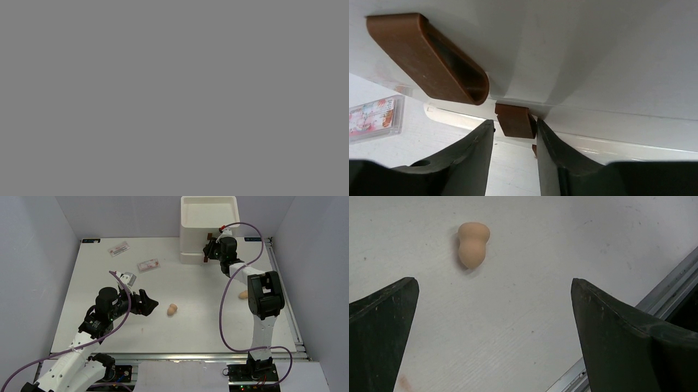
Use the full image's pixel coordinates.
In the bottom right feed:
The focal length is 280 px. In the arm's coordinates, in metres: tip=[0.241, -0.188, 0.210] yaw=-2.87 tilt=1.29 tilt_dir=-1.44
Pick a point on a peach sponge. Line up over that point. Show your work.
Peach sponge: pixel (472, 243)
Spot straight below the gripper: (425, 325)
Error right in the image ≈ 0.039 m
Error up in the image ≈ 0.092 m
Image right, in the arm's axes = (cos(yaw), sin(yaw)) = (cos(-2.87), sin(-2.87)) = (-0.963, -0.268)
Image up, in the arm's axes = (-sin(yaw), cos(yaw)) = (0.268, -0.963)
Move = error right × image right + error up × image up = 0.039 × (-0.963, -0.268) + 0.092 × (0.268, -0.963) = (-0.013, -0.099) m
Goal = tip + move = (0.241, -0.188) + (-0.013, -0.099) = (0.228, -0.287) m
Distance to move = √((-0.013)² + (-0.099)²) = 0.100 m
Lined up already (within 0.02 m)? 0.100 ≥ 0.02, so no
